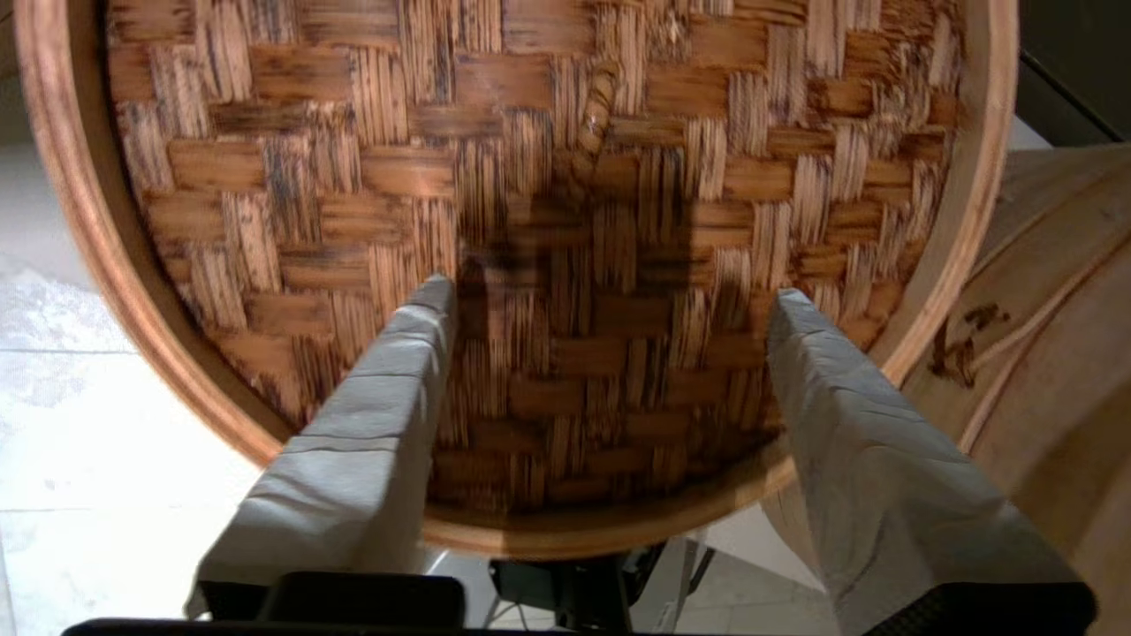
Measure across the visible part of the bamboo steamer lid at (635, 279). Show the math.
True size ≈ 25.7 cm
Edges: (99, 279), (960, 279)
Size in the image = 960 − 99 = 861 px
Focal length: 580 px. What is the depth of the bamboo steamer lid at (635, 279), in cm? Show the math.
Depth = focal length × true size ÷ size in the image = 580 × 25.7 ÷ 861 = 17.3 cm
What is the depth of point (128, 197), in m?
0.153
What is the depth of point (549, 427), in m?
0.184
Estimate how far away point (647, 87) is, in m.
0.158
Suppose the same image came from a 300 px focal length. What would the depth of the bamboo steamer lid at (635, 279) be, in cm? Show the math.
Depth = focal length × true size ÷ size in the image = 300 × 25.7 ÷ 861 = 9.0 cm
